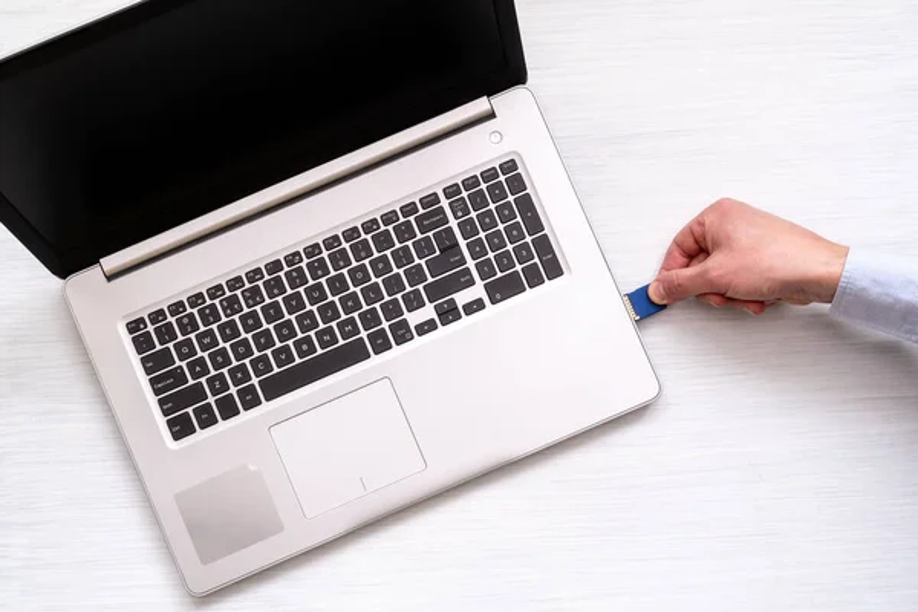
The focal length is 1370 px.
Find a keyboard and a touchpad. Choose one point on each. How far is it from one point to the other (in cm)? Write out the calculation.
Keyboard: pixel (343, 300), depth ≈ 111.7 cm
Touchpad: pixel (348, 449), depth ≈ 111.8 cm
Difference across the image ≈ 12.1 cm
Depth difference = 111.8 - 111.7 = 0.1 cm
Distance = √(difference across the image² + depth difference²) = √(12.1² + 0.1²) = 12.1 cm
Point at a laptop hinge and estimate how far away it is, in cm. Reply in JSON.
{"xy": [296, 187], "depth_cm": 112.9}
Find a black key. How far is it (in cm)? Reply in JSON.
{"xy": [314, 369], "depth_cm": 111.4}
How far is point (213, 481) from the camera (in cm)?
111.2
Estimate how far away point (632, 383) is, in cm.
111.8
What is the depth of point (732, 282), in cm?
112.1
